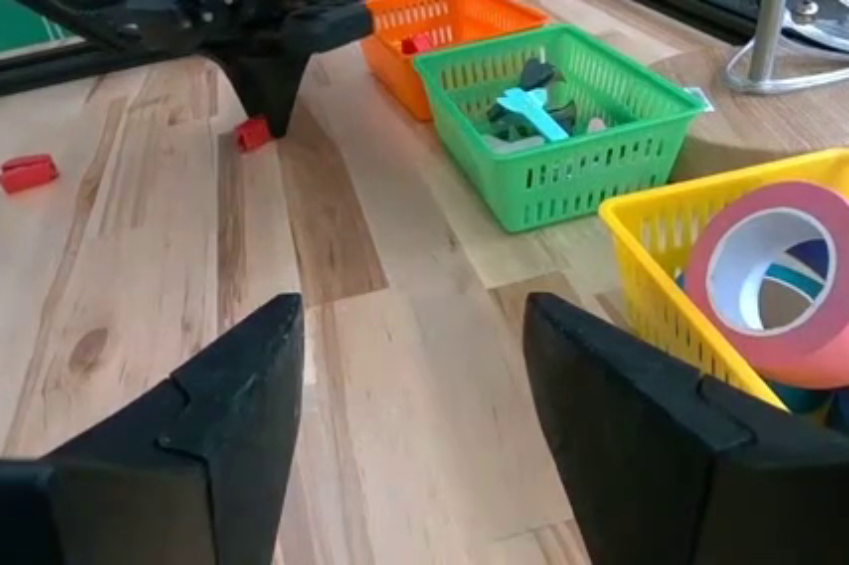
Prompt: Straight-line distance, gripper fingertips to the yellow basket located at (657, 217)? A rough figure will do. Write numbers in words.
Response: Nineteen centimetres.

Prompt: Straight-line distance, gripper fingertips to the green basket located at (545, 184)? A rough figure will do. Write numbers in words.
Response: Twenty-three centimetres.

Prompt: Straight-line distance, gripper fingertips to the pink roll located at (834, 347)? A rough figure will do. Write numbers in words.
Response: Fourteen centimetres.

